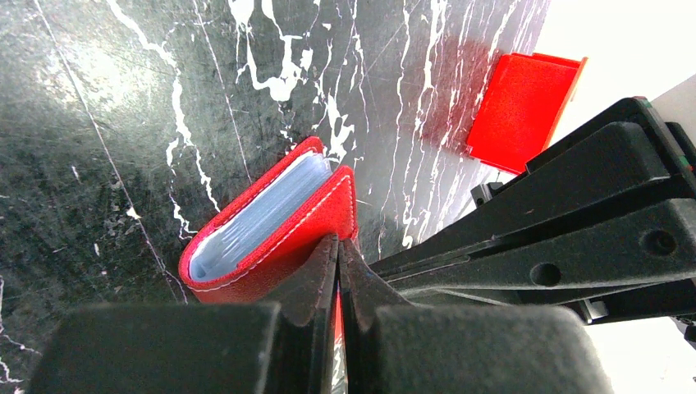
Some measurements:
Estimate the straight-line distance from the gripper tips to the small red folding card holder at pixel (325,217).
~0.8 inches.
